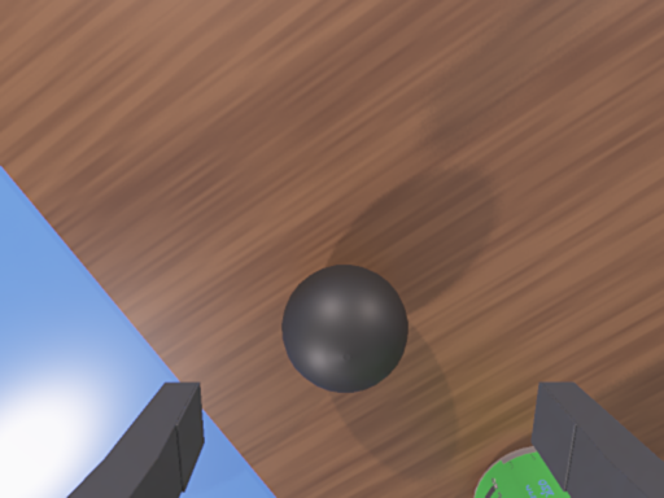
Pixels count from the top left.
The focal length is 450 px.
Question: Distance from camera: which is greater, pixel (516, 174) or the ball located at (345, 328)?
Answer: Pixel (516, 174).

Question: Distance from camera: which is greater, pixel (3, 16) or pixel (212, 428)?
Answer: Pixel (212, 428).

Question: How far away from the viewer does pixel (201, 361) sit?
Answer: Around 17.9 cm.

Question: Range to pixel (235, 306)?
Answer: Around 17.4 cm.

